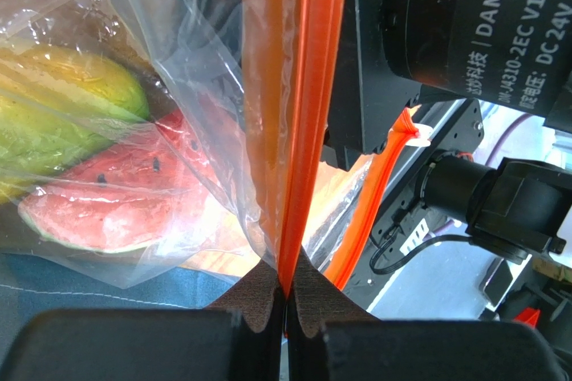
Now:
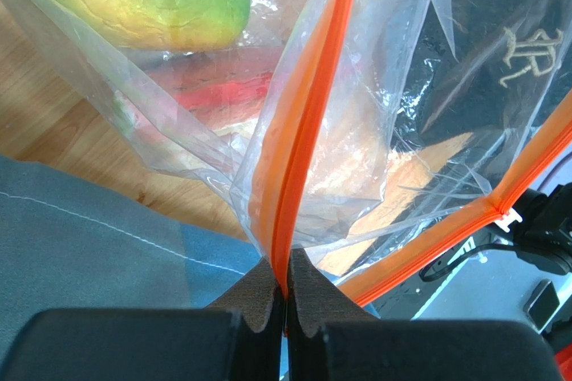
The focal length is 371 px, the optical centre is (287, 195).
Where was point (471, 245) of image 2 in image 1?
[424, 229]
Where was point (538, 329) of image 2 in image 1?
[494, 305]
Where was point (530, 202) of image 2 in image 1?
[479, 181]
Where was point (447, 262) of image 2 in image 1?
[400, 249]
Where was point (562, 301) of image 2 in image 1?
[515, 276]
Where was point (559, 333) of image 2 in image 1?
[512, 302]
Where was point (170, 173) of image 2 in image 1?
hidden
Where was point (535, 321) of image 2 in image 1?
[490, 299]
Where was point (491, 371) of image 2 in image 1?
on the gripper
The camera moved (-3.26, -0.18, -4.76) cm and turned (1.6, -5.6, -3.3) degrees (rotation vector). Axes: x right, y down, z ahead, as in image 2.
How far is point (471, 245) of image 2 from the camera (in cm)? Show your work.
Same point in image 1: (424, 229)
Lens distortion: small
Without the rotation = (424, 229) rotated by (-1.6, 5.6, 3.3) degrees = (465, 250)
Disparity in x = 465 - 471 = -6 px, too small to triangulate
Estimated depth ~ 47.5 cm
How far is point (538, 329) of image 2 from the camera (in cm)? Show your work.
Same point in image 1: (494, 305)
Lens distortion: small
Without the rotation = (494, 305) rotated by (-1.6, 5.6, 3.3) degrees = (539, 337)
Disparity in y = 337 - 329 = 8 px, too small to triangulate
Estimated depth ~ 72.7 cm
